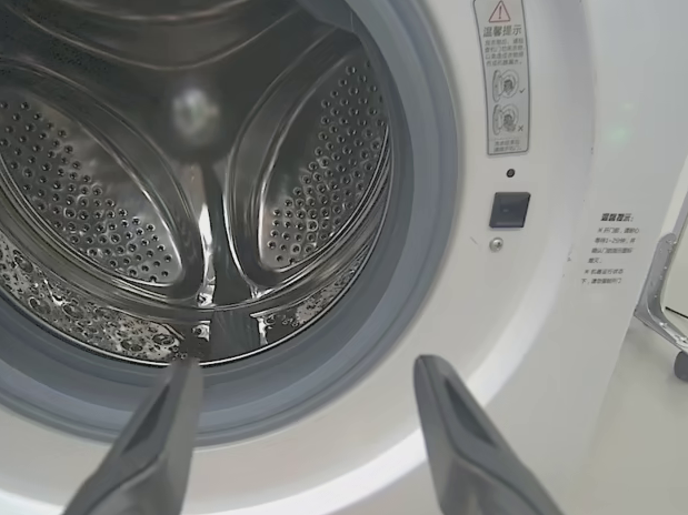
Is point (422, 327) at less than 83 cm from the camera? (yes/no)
Yes
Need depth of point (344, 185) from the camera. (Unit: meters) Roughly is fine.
Roughly 0.62 m from the viewpoint.
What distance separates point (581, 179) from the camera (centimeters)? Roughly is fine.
It's roughly 30 cm from the lens.
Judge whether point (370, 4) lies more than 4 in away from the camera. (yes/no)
Yes
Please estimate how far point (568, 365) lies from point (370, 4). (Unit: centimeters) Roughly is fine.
~24 cm
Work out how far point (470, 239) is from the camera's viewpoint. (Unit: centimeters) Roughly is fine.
Maybe 32 cm.
